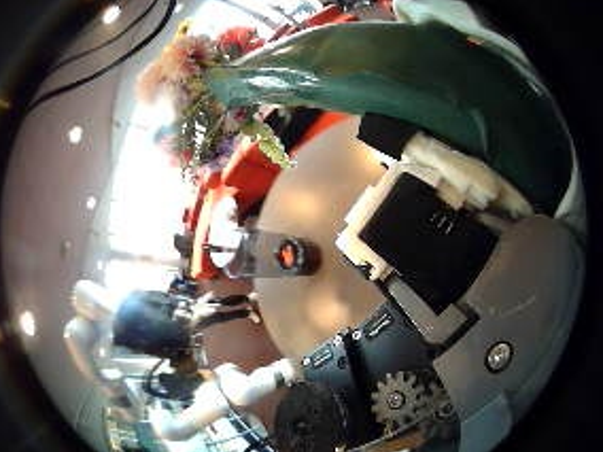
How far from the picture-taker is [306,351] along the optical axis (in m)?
0.439

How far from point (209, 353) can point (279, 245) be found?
4676 millimetres

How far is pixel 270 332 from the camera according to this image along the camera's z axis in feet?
1.856

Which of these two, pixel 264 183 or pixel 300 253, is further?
pixel 264 183

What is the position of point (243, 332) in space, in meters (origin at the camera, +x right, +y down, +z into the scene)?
(-0.859, 1.591, 2.028)

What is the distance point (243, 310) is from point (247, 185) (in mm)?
1524

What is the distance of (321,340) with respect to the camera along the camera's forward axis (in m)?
0.416

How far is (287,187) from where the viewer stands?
647mm

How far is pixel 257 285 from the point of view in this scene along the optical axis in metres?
0.671

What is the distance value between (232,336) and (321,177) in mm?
2917

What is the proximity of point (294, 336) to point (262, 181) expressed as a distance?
1685 millimetres

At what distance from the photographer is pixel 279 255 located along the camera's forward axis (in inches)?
14.80

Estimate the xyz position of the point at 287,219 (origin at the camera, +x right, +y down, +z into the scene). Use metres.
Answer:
(-0.052, -0.024, 0.610)

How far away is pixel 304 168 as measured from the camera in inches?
23.48

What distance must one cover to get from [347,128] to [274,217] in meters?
0.437

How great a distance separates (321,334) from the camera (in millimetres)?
420

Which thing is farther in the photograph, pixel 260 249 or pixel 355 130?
pixel 355 130

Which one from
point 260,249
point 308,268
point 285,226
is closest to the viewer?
point 260,249

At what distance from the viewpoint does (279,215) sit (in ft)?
2.136

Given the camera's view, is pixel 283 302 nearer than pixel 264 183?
Yes

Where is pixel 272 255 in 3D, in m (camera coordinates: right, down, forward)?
(-0.065, 0.068, 0.362)

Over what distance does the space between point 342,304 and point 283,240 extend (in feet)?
0.773

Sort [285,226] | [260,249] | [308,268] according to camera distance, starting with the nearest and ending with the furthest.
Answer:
[260,249] < [308,268] < [285,226]
